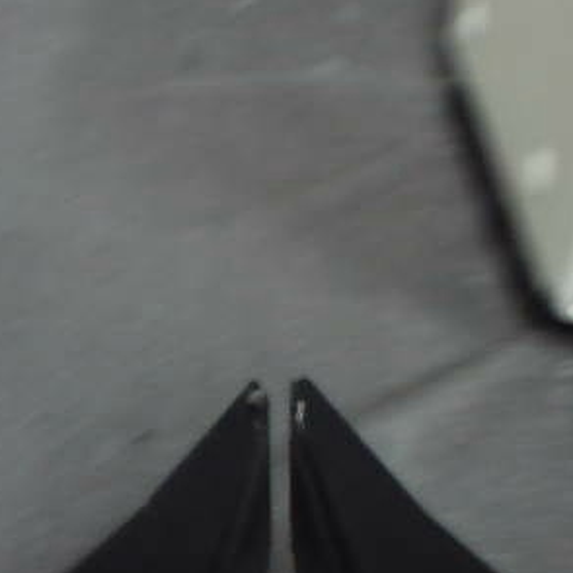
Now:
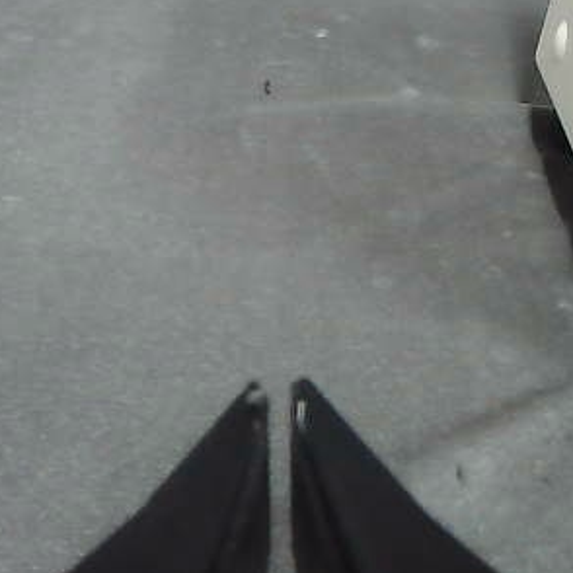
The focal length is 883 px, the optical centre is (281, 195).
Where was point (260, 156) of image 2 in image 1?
[186, 133]
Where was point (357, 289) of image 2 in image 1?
[283, 266]
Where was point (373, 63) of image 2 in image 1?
[295, 36]
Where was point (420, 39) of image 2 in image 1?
[340, 10]
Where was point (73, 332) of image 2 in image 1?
[6, 314]
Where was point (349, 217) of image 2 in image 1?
[275, 194]
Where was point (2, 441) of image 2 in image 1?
out of view
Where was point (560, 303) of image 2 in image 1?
[472, 278]
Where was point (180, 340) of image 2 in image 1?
[113, 320]
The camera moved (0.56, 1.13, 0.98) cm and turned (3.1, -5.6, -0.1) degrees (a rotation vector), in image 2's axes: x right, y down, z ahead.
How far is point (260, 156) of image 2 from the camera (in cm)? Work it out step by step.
Same point in image 1: (186, 133)
Lens distortion: small
Without the rotation = (186, 133) rotated by (-3.1, 5.6, 0.1) degrees = (273, 181)
Disparity in y = 181 - 156 = 25 px
Pixels from centre = 181 - 195 = -14 px
Depth = (focal length * move down - pixels from centre * move ahead) / disparity = (883 * 1.13 - (-14) * 0.98) / 25 = (997.79 - (-13.72)) / 25 = 1011.51 / 25 = 40.5 cm
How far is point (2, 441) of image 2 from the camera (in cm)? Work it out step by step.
Same point in image 1: out of view, so can't triangulate
Depth: about 25.6 cm
